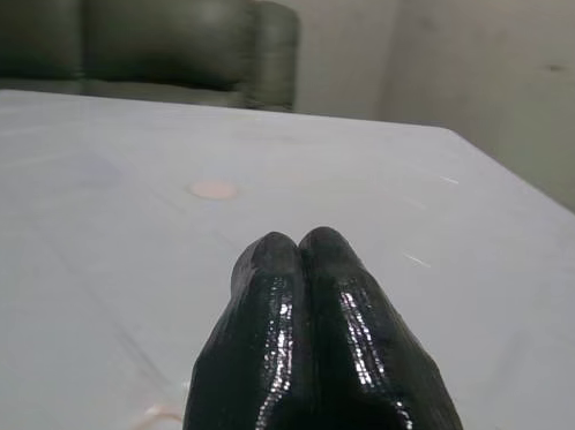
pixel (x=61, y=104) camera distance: 79 centimeters
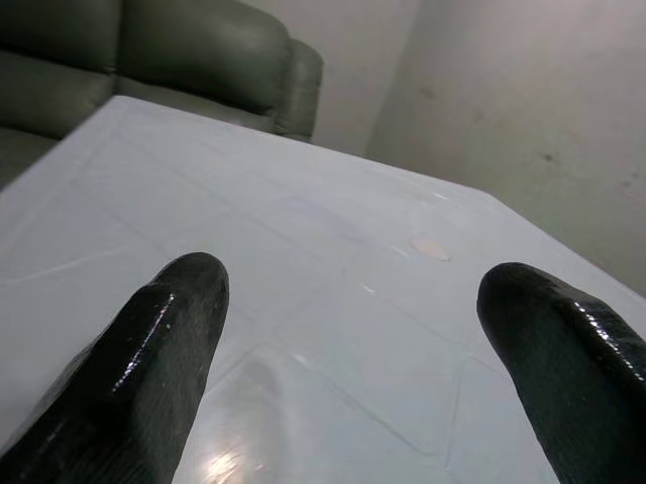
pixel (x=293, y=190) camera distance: 51 centimeters
